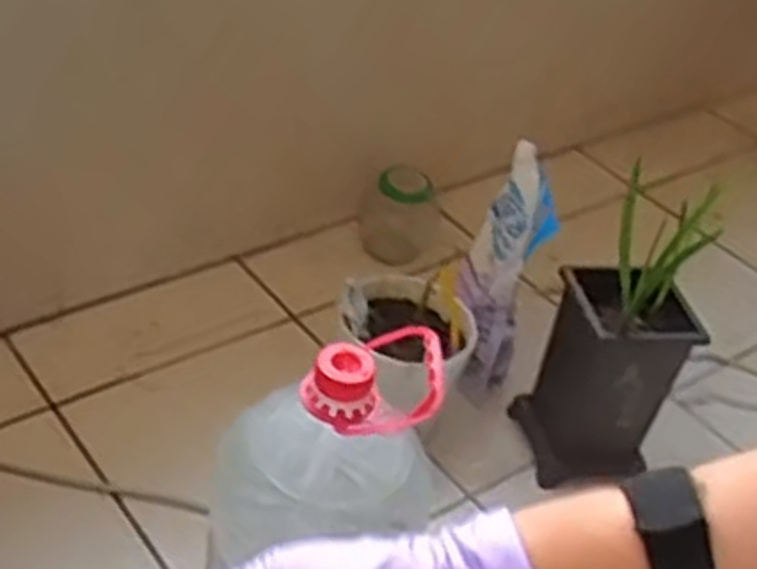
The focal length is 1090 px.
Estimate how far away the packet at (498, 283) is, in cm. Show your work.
Edges: (541, 166), (463, 384)
Real size ~ 24.7 cm
Apparent size = sqrt((541 - 463)**2 + (384 - 166)**2) = 232 px
Depth = focal length * real size / apparent size = 1090 * 24.7 / 232 = 116.0 cm
